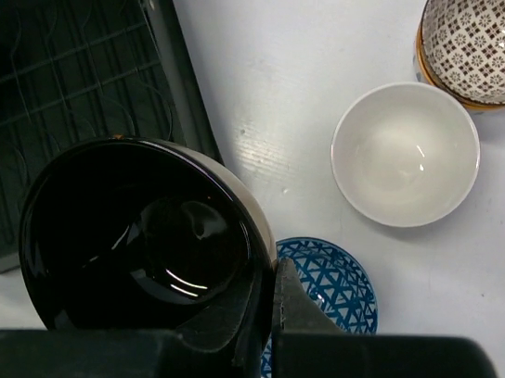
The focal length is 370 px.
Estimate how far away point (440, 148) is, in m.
0.316
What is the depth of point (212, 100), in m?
0.365
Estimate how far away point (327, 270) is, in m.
0.326
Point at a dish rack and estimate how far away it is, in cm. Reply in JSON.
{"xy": [76, 69], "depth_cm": 35.0}
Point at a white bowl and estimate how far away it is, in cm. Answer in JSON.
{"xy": [406, 144], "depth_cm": 33.4}
